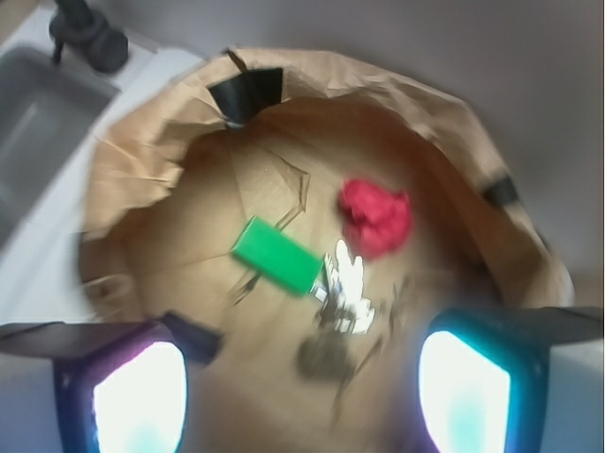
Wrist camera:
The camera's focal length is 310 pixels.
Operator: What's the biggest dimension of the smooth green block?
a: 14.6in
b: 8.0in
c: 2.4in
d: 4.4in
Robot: c
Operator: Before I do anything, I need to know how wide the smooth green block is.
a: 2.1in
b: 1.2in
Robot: b
